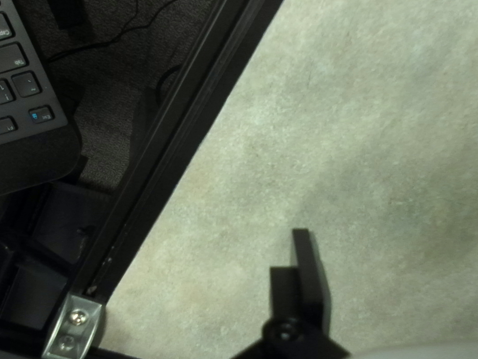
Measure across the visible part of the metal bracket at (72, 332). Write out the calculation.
True size ≈ 2.0 cm
Edge pixels: (54, 325), (92, 340)
Apparent size = √((92 − 54)² + (340 − 325)²) = 41 px
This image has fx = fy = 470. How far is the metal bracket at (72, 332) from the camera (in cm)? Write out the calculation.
Depth = focal length × true size ÷ apparent size = 470 × 2.0 ÷ 41 = 22.9 cm
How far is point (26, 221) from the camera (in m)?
0.96
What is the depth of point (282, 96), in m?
0.20
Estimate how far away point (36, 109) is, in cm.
33.3
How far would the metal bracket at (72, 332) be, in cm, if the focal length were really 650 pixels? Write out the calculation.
Depth = focal length × true size ÷ apparent size = 650 × 2.0 ÷ 41 = 31.7 cm
